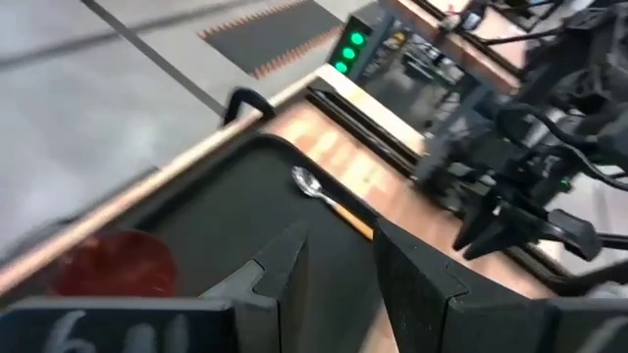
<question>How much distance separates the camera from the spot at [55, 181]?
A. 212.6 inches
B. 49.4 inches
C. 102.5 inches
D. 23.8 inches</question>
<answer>B</answer>
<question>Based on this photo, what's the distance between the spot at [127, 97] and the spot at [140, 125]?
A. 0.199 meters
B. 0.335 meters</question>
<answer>A</answer>
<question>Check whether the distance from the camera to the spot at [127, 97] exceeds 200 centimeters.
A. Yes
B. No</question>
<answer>B</answer>
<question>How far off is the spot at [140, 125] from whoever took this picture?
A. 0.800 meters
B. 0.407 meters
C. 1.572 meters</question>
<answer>C</answer>
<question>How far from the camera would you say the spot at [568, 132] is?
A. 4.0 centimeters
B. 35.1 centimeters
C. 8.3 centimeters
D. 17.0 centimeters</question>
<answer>B</answer>
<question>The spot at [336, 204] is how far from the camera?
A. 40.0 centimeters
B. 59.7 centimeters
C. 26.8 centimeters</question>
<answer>B</answer>
